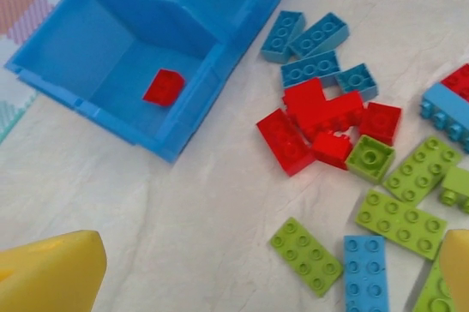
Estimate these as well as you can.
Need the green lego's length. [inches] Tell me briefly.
At full length, the green lego measures close to 2.5 in.

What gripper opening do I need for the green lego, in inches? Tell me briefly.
The green lego is roughly 1.2 in across.

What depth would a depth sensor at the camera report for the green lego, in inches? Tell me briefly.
The z-distance from the camera to the green lego is 11.1 in.

